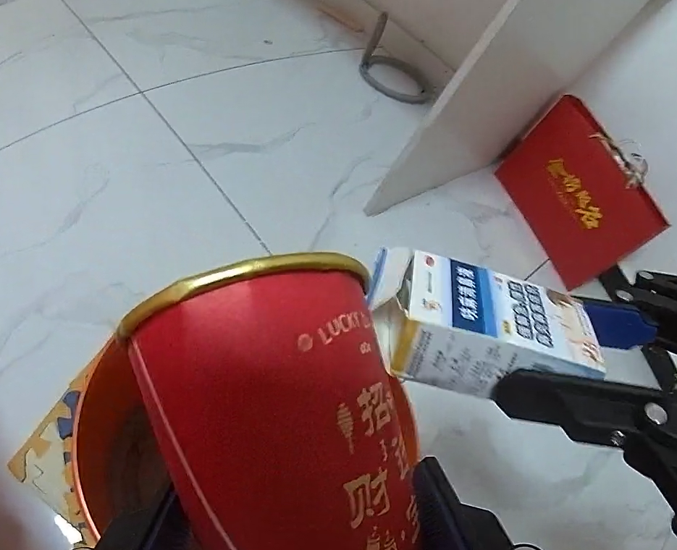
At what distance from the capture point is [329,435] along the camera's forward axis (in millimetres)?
74

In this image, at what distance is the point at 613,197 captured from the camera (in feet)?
2.70

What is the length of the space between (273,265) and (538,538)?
2.709 feet

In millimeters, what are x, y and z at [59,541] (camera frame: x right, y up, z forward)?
(-357, -323, 407)

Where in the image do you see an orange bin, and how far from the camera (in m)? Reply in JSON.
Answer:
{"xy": [87, 449], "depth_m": 0.205}

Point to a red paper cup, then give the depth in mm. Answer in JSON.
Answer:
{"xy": [276, 449], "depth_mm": 71}

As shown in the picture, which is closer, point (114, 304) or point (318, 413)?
point (318, 413)

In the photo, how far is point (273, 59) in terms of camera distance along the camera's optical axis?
40.87 inches

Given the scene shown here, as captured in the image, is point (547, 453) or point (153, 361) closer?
point (153, 361)

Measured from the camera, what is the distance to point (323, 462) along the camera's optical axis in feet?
0.24

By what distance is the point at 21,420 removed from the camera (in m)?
0.47

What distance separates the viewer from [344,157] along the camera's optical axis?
3.015 feet

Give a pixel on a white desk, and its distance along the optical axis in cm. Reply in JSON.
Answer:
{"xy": [506, 49], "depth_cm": 55.9}

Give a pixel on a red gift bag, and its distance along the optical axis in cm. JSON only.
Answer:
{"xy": [580, 188], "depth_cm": 88.6}

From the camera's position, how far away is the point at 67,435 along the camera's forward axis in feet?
1.54

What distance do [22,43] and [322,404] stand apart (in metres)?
1.28

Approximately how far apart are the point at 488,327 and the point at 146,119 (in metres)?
0.87

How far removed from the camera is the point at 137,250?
0.66 meters

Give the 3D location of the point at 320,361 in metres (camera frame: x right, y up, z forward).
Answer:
(-0.003, -0.015, 0.078)

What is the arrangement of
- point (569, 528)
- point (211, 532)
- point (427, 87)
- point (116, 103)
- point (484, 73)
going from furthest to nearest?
1. point (427, 87)
2. point (116, 103)
3. point (569, 528)
4. point (484, 73)
5. point (211, 532)

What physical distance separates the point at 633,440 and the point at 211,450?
0.368 ft
